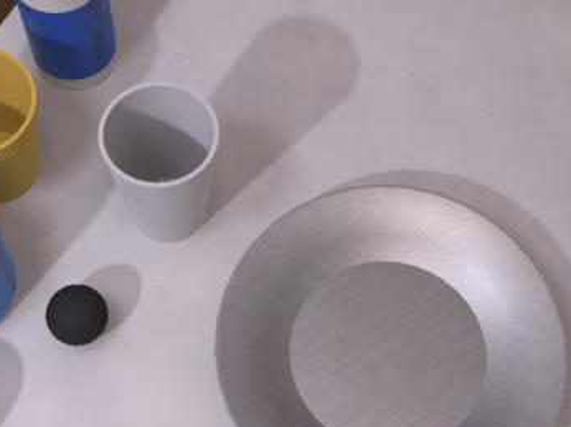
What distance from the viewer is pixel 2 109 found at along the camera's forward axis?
31.60 inches

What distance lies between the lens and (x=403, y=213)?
31.31 inches

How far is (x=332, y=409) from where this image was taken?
74.9cm

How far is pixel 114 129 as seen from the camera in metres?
0.730

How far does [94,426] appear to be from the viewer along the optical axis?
74.4 centimetres

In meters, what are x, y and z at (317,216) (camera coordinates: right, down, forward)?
(0.022, 0.002, 0.789)

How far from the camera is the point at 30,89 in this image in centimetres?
74.4

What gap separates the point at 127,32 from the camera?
869 mm

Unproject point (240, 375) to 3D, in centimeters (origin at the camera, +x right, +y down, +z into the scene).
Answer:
(-2.9, 10.4, 74.2)

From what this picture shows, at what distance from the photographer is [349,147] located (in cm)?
83.5

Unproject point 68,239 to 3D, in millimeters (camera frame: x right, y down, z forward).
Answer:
(-149, 18, 797)

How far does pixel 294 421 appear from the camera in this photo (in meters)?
0.741
